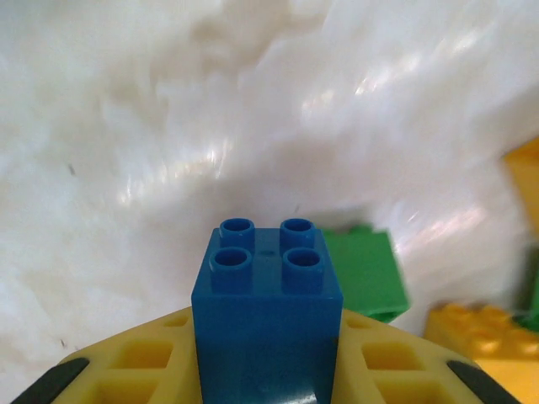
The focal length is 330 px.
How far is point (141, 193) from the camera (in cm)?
13.0
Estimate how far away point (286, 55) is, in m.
0.118
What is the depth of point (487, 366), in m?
0.116
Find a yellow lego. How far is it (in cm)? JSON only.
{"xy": [483, 334], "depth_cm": 12.3}
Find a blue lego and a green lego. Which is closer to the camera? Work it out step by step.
Blue lego: pixel (266, 298), depth ≈ 6.8 cm
Green lego: pixel (364, 260), depth ≈ 11.6 cm
Comparison: 6.8 < 11.6
Closer to the camera: blue lego
